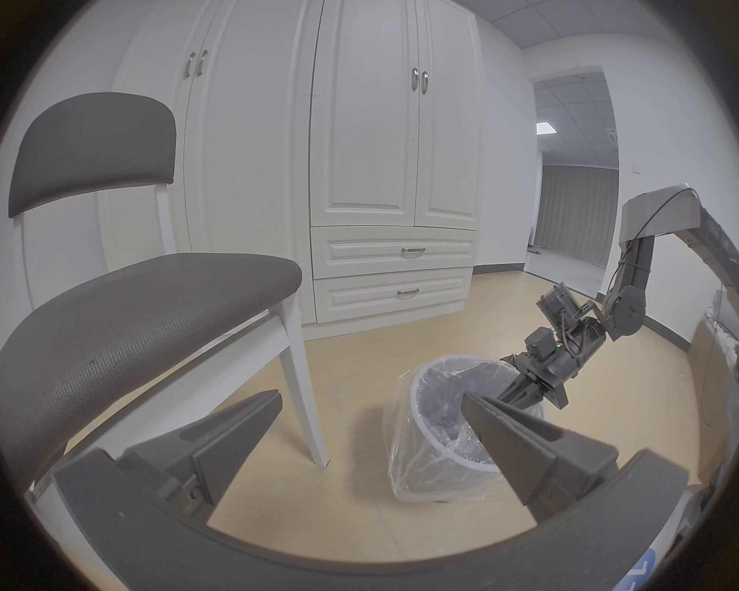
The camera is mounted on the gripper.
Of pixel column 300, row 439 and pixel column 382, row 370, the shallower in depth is pixel column 300, row 439.
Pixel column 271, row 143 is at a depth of 47.5 cm.
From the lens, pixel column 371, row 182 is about 63.6 cm away.
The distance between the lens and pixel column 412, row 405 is 26.2 cm.
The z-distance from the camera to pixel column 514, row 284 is 154.8 cm.
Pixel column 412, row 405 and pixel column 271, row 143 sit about 74.8 cm from each other.
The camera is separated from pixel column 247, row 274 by 15.9 cm.
